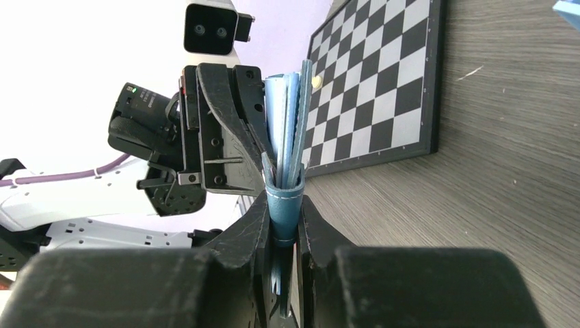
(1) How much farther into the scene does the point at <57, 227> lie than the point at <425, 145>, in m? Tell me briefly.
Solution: 0.126 m, approximately.
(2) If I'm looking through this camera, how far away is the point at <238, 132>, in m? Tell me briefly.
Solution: The depth is 0.202 m.
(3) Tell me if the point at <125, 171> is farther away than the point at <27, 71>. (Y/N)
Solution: N
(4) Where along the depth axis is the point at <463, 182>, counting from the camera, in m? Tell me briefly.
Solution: Somewhere near 0.252 m.
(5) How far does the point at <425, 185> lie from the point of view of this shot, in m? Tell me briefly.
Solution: Looks like 0.285 m.
